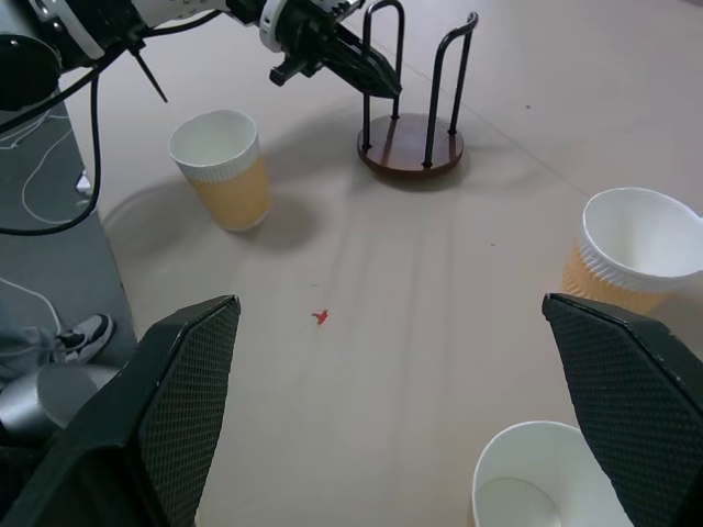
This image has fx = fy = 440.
- the white-rimmed tan paper cup at (215, 150) major axis length: 0.101 metres.
- breadth of the white-rimmed tan paper cup at (215, 150): 0.063 metres.
- camera depth of the white-rimmed tan paper cup at (215, 150): 0.375 metres.
